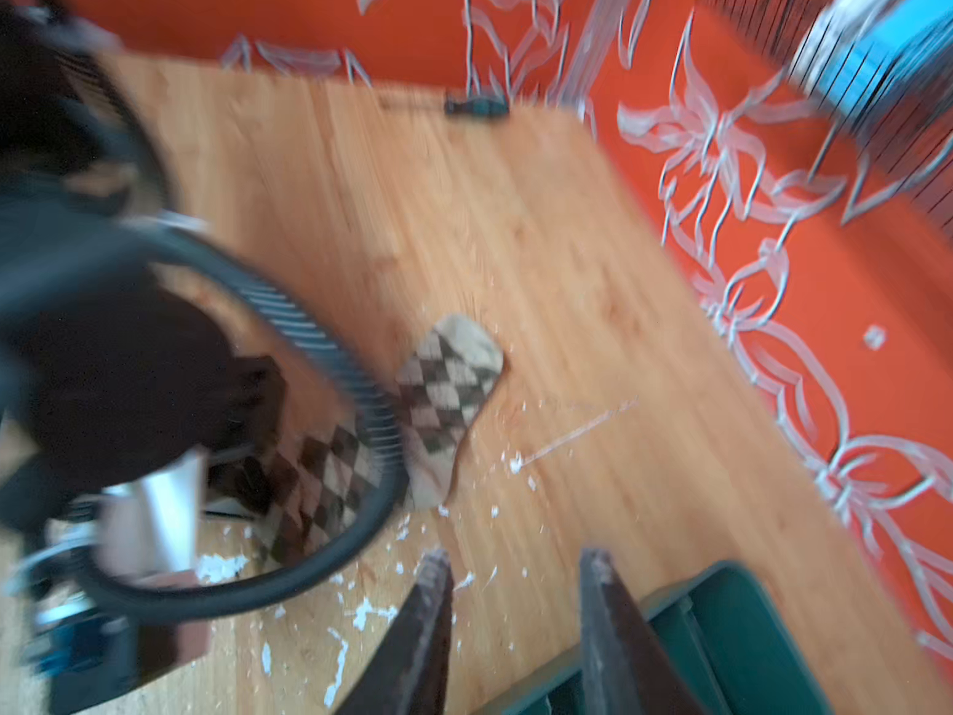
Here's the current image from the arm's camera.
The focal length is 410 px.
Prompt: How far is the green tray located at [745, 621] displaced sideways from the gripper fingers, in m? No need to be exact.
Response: 0.18 m right

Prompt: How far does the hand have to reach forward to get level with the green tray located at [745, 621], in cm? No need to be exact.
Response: roughly 13 cm

